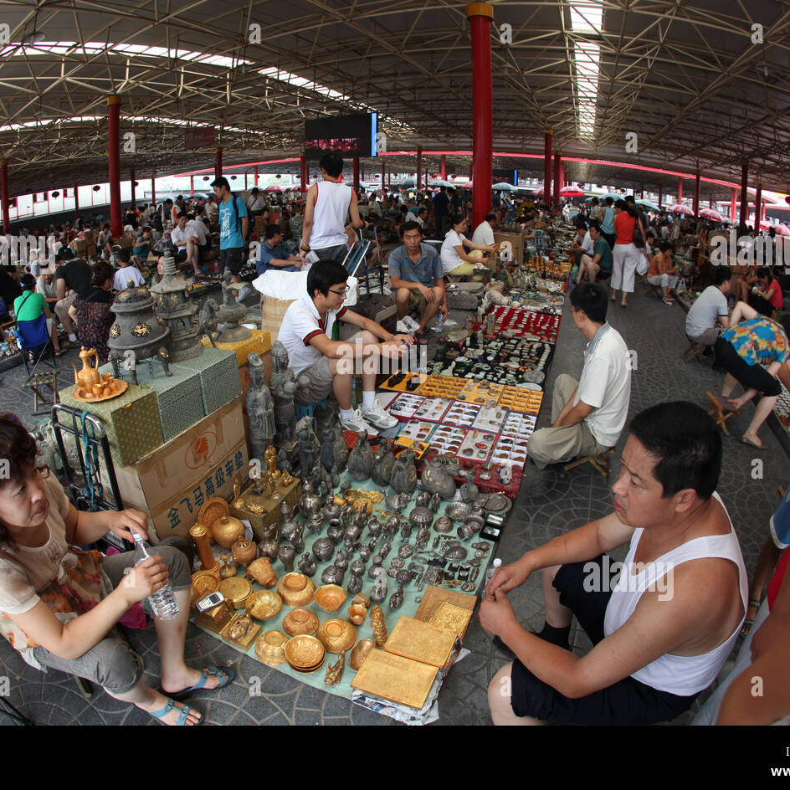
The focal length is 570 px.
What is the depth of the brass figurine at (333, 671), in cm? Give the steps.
Edge pixels: (340, 653), (331, 685)
Actual size: about 14.6 cm
Apparent size = sqrt((340 - 331)^2 + (685 - 653)^2) = 33 px
Distance from the camera = focal length * actual size / apparent size = 570 * 14.6 / 33 = 252.2 cm
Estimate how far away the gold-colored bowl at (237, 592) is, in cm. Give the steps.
Edge pixels: (219, 589), (252, 589)
Actual size: about 17.0 cm
Apparent size = 252 - 219 = 33 px
Distance from the camera = focal length * actual size / apparent size = 570 * 17.0 / 33 = 293.6 cm
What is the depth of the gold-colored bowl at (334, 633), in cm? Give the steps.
Edge pixels: (316, 635), (357, 635)
Actual size: about 19.0 cm
Apparent size = 357 - 316 = 41 px
Distance from the camera = focal length * actual size / apparent size = 570 * 19.0 / 41 = 264.1 cm
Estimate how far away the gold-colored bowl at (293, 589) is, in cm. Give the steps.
Edge pixels: (277, 589), (315, 589)
Actual size: about 19.3 cm
Apparent size = 315 - 277 = 38 px
Distance from the camera = focal length * actual size / apparent size = 570 * 19.3 / 38 = 289.5 cm
